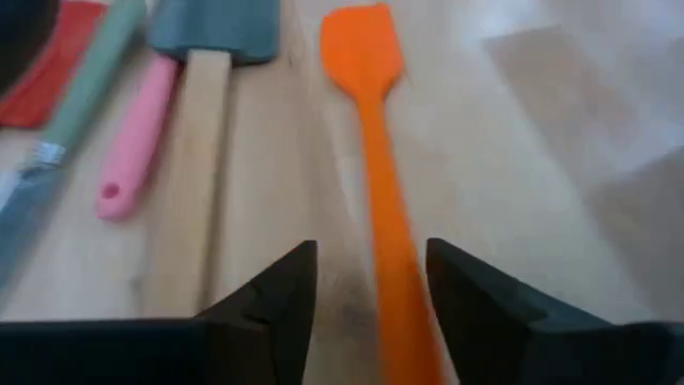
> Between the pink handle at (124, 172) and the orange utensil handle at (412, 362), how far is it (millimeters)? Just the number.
127
